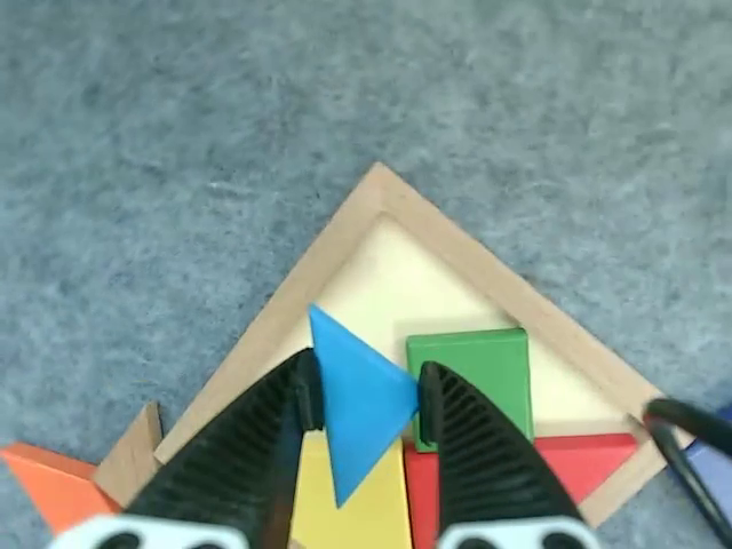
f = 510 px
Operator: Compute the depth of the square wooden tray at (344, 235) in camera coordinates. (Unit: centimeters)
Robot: About 15.4 cm
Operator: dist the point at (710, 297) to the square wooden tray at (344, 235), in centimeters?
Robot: About 10.6 cm
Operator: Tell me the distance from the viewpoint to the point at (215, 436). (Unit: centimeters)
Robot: About 9.5 cm
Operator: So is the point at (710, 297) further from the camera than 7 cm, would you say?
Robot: Yes
